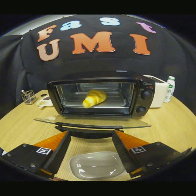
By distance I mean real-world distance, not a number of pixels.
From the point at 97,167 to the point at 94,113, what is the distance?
22.8 centimetres

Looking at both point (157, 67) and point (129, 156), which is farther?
point (157, 67)

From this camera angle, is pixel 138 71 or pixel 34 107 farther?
pixel 138 71

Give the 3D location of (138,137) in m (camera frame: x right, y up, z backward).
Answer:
(0.132, -0.143, -0.240)

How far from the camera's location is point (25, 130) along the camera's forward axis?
26.5cm

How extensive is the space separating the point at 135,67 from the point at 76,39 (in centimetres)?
61.4

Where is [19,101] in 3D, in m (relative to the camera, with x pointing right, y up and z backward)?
(-0.997, -0.036, -0.810)

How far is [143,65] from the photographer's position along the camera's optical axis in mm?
706

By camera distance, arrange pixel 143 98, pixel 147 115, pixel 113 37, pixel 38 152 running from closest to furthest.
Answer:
pixel 38 152 → pixel 143 98 → pixel 147 115 → pixel 113 37

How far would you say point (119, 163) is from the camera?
0.524 ft

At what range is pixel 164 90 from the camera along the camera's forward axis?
31.2 cm

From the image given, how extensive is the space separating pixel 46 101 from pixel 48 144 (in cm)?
52.9

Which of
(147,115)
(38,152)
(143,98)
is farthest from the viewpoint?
(147,115)

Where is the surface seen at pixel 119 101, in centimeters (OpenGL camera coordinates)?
(8.8, -1.4, -35.4)

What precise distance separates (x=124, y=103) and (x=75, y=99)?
0.208m

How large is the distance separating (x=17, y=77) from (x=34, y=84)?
283mm

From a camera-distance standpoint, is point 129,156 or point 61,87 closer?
point 129,156

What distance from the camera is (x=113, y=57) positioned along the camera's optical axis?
0.712 meters

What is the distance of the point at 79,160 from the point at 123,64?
0.825 metres

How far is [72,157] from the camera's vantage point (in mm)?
186

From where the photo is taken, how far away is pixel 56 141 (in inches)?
4.03

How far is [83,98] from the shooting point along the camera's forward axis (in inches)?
15.96

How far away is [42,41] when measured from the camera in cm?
62.1
